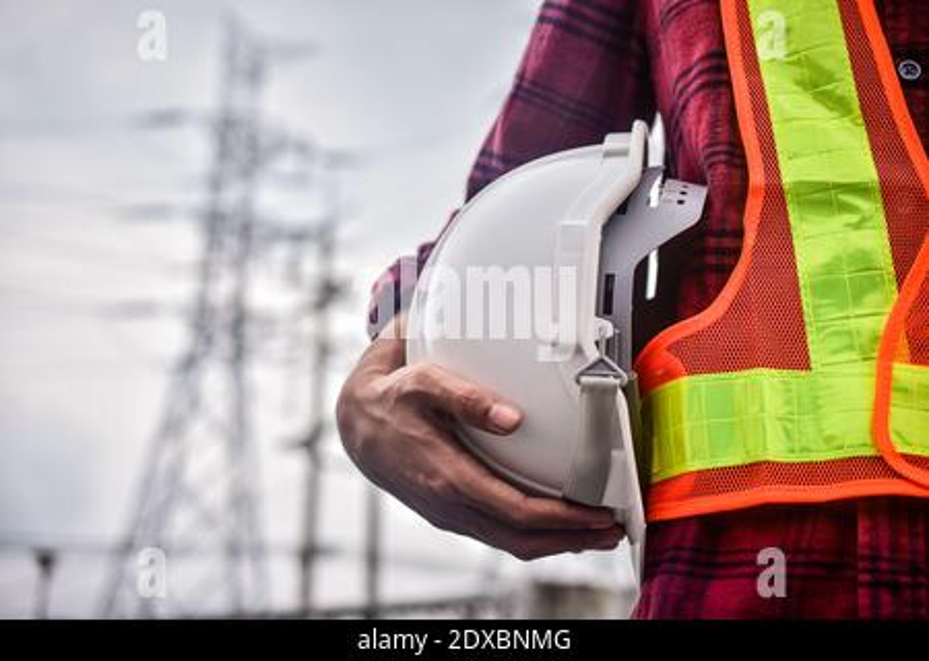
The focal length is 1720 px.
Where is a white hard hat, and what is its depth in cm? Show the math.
Position in the image: (556, 312)
Opposite edges: (539, 490), (568, 151)
Apparent size = √((568 - 539)² + (490 - 151)²) = 340 px
Actual size ≈ 22.0 cm
Depth = focal length · actual size / apparent size = 1720 · 22.0 / 340 = 111.3 cm
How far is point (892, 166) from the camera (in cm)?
111.9
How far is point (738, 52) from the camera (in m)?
1.147
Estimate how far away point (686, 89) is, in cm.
117.1
